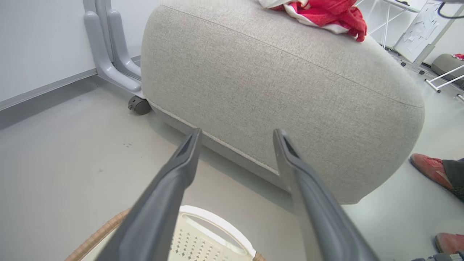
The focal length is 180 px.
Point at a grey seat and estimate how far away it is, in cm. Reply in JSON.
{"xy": [250, 73], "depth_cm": 27.9}
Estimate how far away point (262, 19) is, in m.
0.300
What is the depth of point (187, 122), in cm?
38.9
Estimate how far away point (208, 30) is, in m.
0.292
